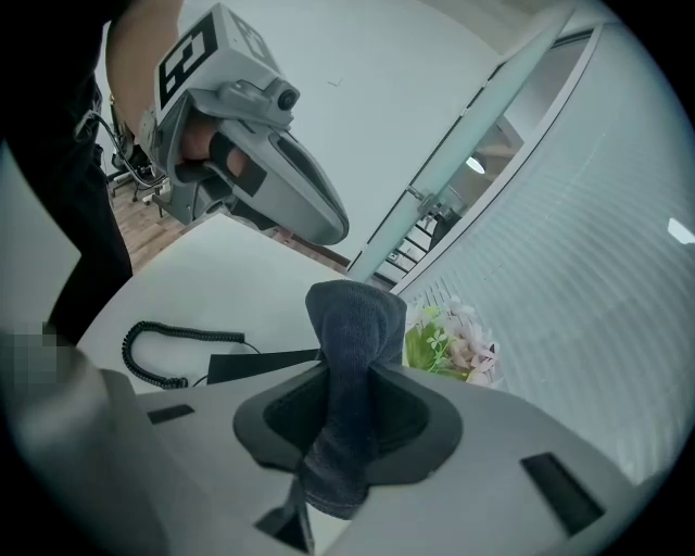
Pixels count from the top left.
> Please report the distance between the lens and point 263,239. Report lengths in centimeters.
36.8
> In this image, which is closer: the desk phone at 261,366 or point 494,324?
desk phone at 261,366
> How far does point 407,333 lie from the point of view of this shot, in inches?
10.0
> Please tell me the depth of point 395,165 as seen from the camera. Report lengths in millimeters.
1113
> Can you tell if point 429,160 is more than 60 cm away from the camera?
Yes
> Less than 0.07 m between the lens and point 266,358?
No
